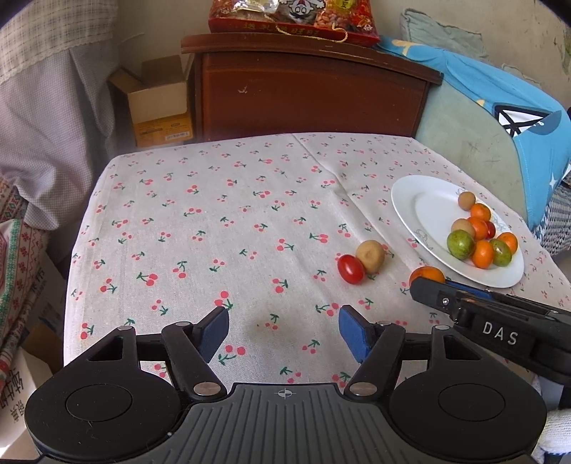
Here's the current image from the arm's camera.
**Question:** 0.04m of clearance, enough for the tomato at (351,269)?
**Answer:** yes

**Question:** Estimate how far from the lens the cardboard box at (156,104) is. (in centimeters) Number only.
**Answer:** 42.3

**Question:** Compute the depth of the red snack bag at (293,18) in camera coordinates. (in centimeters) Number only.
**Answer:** 42.3

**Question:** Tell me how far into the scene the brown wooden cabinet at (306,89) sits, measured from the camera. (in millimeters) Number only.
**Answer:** 381

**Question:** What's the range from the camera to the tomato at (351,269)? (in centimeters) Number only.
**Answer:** 20.5

